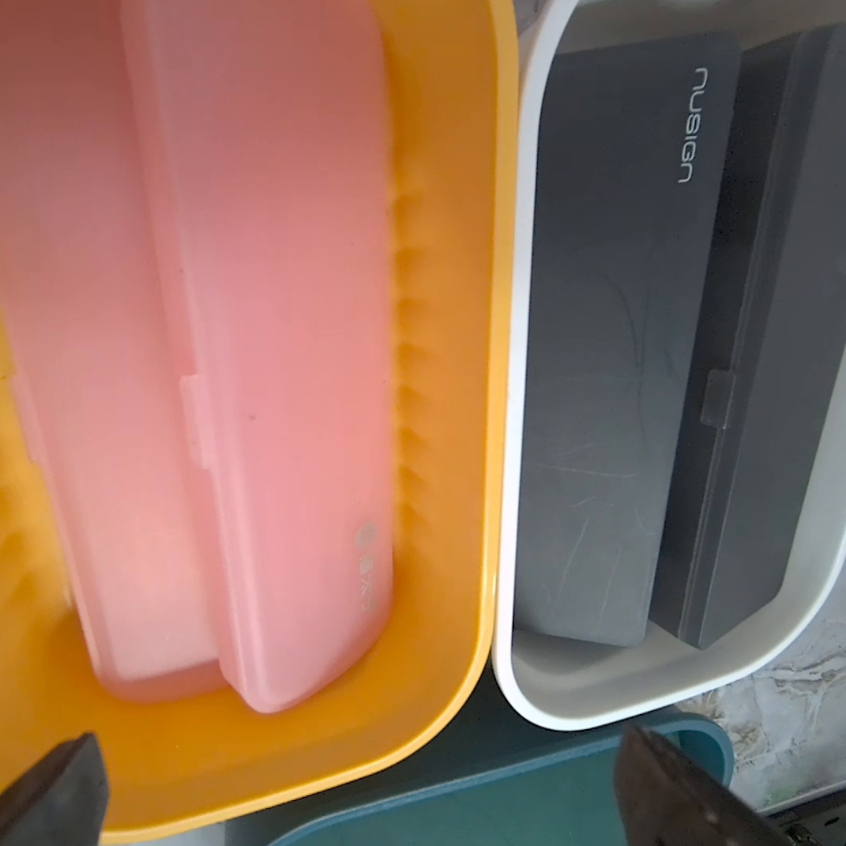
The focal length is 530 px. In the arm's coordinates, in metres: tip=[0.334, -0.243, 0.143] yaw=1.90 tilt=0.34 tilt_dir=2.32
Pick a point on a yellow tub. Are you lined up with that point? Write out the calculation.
Yellow tub: pixel (501, 295)
Where the gripper would land: (278, 533)
Offset right in the image ≈ 0.057 m
Offset up in the image ≈ 0.071 m
Image right, in the arm's axes = (cos(yaw), sin(yaw)) = (cos(1.90), sin(1.90)) = (-0.323, 0.946)
Image up, in the arm's axes = (-sin(yaw), cos(yaw)) = (-0.946, -0.323)
Move = offset right * image right + offset up * image up = 0.057 * (-0.323, 0.946) + 0.071 * (-0.946, -0.323) = (-0.086, 0.031) m
Target = tip + move = (0.334, -0.243) + (-0.086, 0.031) = (0.248, -0.212) m
Distance to move = sqrt((-0.086)^2 + 0.031^2) = 0.091 m
Lined up (within 0.02 m)? 0.091 >= 0.02, so no
